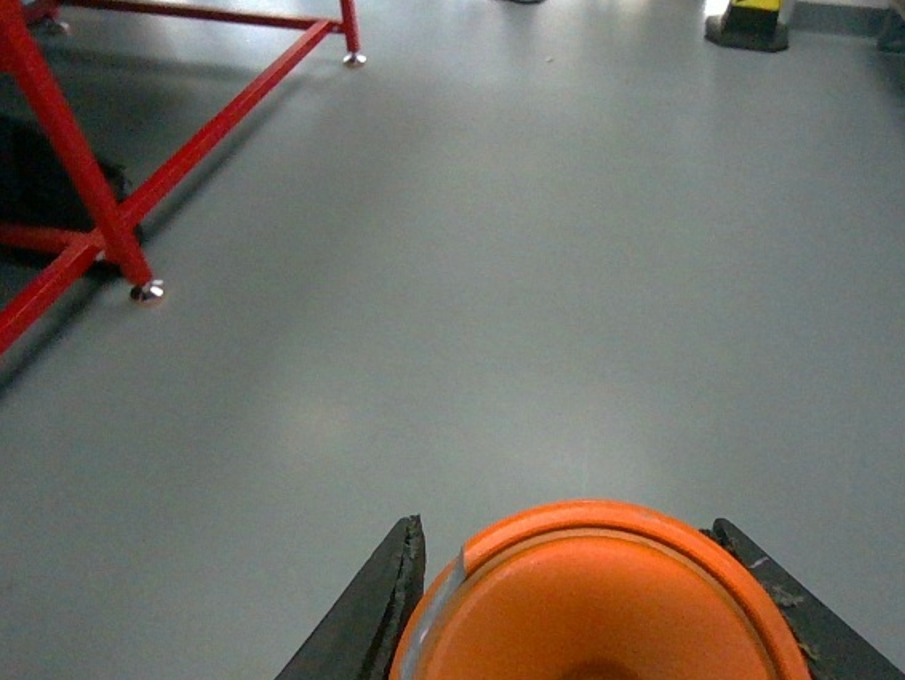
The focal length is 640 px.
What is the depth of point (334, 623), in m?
0.07
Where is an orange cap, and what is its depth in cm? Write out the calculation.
Location: (587, 620)
Edge pixels: (411, 620), (784, 620)
Size in the image = 784 - 411 = 373 px
Real size ~ 4.1 cm
Distance from the camera = focal length * real size / size in the image = 640 * 4.1 / 373 = 7.0 cm
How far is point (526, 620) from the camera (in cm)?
6.8
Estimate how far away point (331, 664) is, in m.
0.07
